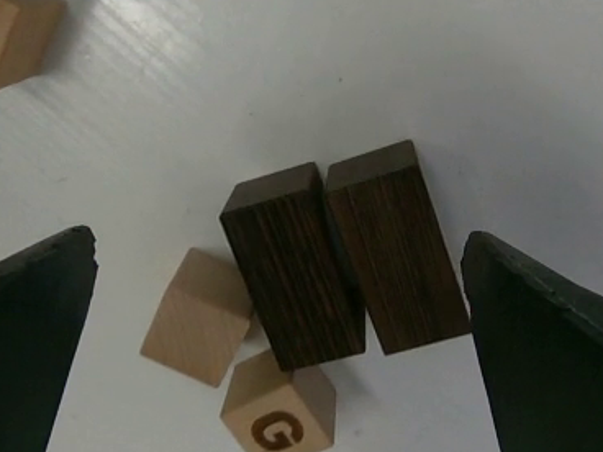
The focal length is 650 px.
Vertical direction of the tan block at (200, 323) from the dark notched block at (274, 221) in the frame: down
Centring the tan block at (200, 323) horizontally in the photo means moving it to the right.
